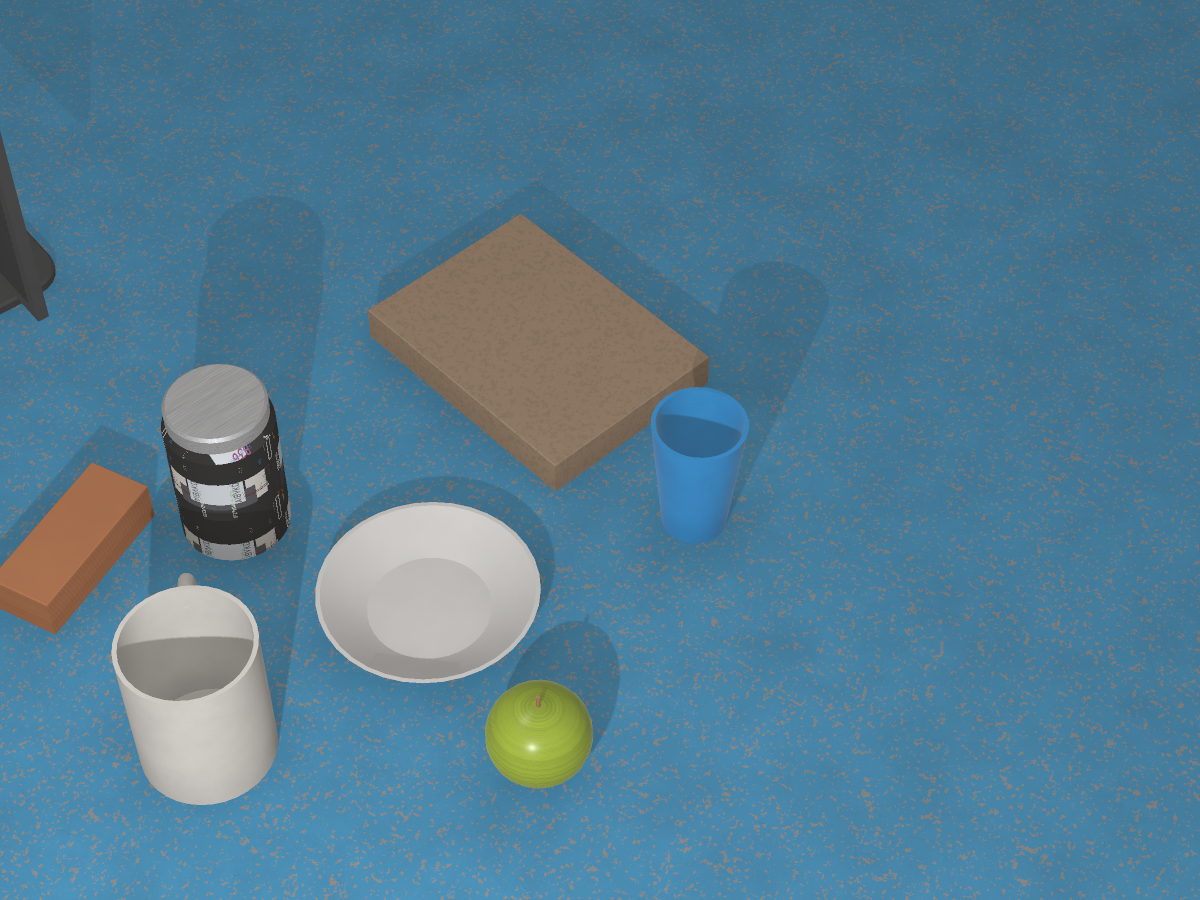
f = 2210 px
What depth does the camera see the cup @ (694, 480) at? In m, please. Leave out the unit. -> 1.46
Need the farther of the jar @ (225, 461) and the spot at pixel (390, 76) from the camera. -> spot at pixel (390, 76)
From where this photo was taken, how far away is the spot at pixel (626, 427)? In m, please. Leave out the unit. -> 1.57
The spot at pixel (1193, 76) is less than 1 m from camera, true? -> no
In this image, is the spot at pixel (1130, 665) over 0.8 m away from the camera? -> yes
Please report the distance between the lens and the box @ (537, 349). In m, please. Leave out the unit. -> 1.60
If I'm looking through this camera, how far away is the spot at pixel (307, 532)? In m, please. Leave out the unit. -> 1.53
